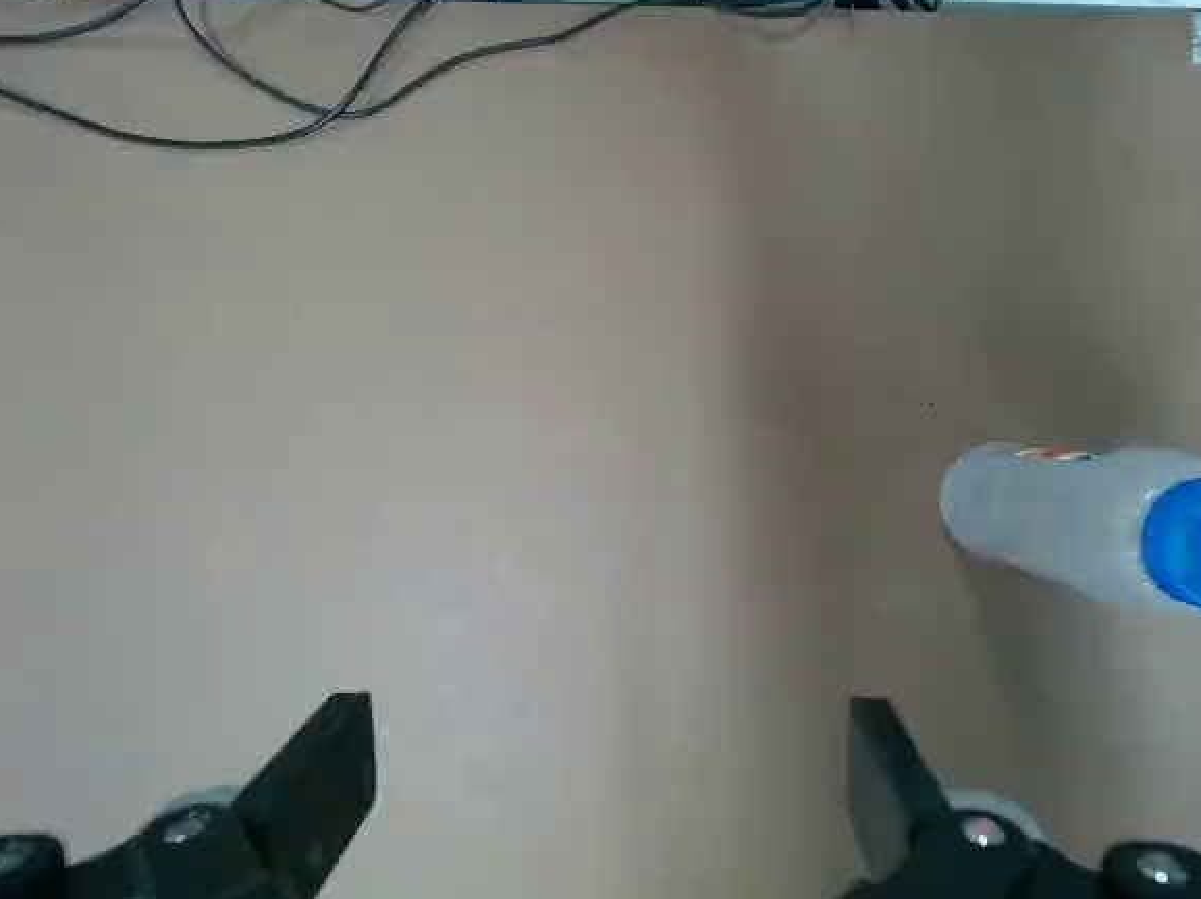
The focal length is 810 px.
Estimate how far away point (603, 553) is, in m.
0.61
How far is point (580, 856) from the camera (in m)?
0.61
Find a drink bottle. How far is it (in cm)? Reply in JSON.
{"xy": [1125, 530], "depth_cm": 40.9}
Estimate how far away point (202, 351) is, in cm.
59.8
